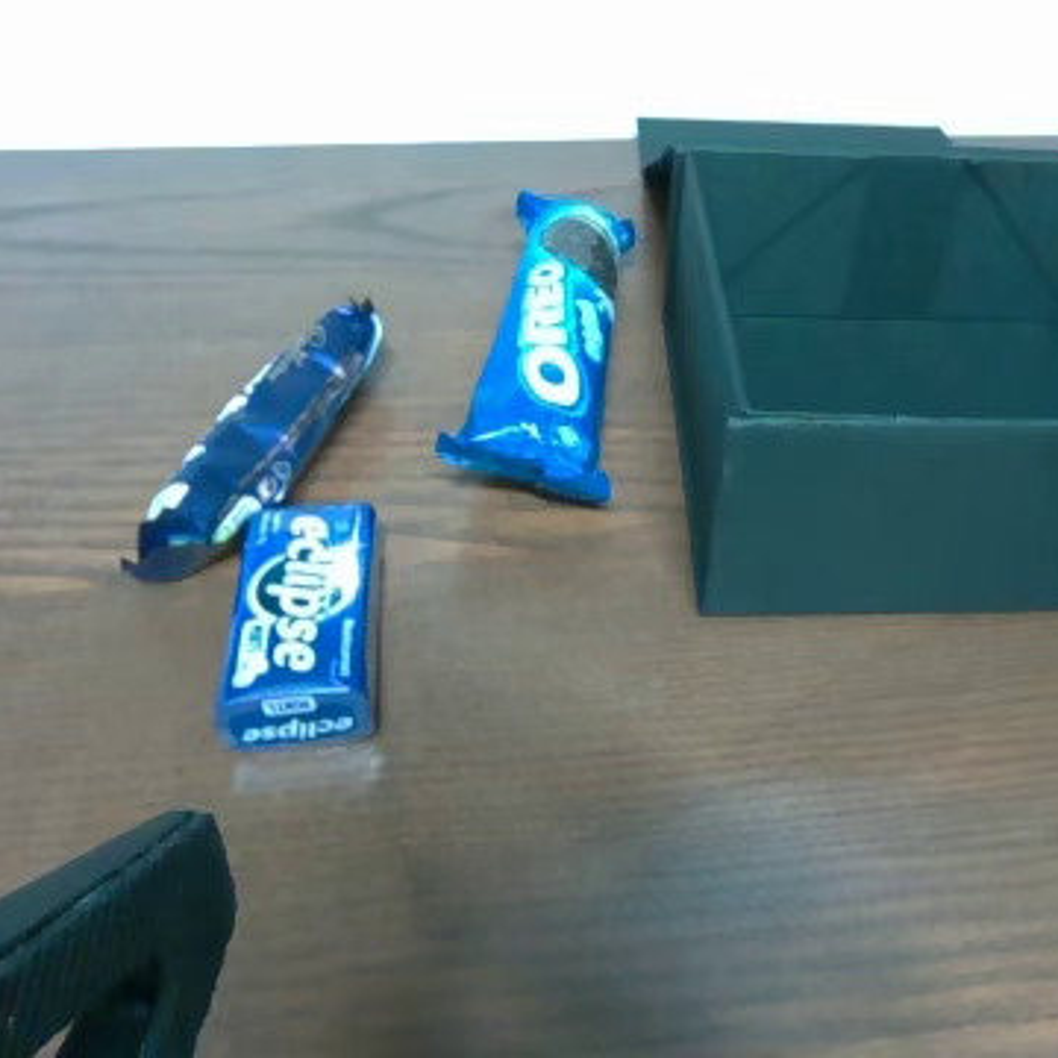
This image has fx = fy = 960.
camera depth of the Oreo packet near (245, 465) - 31cm
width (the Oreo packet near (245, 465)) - 3cm
